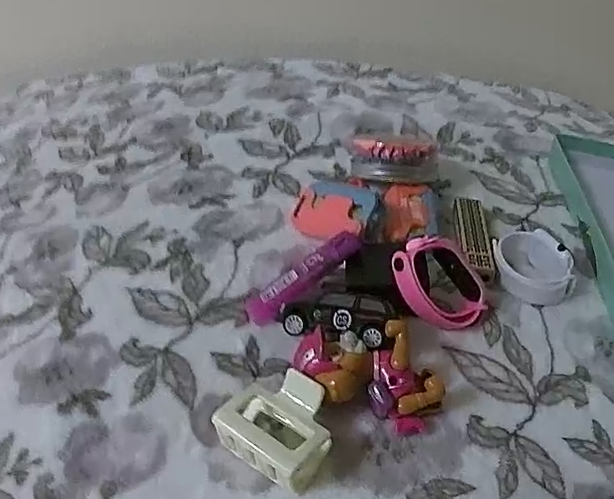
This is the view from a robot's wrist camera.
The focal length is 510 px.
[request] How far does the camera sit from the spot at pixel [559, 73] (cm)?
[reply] ~56.4 cm
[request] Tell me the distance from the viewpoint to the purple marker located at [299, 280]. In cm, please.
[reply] ~30.9 cm
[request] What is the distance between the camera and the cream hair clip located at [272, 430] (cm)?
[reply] ~24.1 cm
